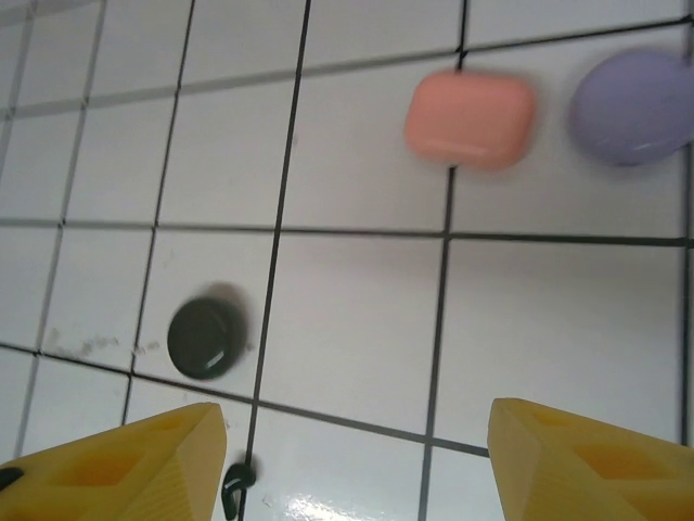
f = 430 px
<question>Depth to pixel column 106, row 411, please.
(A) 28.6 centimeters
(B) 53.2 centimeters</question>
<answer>A</answer>
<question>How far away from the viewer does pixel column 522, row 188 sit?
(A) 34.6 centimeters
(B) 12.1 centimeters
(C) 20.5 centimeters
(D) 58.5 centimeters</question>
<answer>C</answer>
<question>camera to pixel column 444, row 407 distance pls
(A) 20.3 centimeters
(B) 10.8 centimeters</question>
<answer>A</answer>
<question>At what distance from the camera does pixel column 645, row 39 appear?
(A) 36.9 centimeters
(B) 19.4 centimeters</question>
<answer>B</answer>
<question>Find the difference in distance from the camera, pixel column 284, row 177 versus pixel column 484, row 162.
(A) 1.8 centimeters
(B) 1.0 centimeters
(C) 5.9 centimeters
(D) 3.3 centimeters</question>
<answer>C</answer>
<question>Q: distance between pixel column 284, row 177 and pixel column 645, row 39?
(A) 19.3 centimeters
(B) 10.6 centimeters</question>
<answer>A</answer>
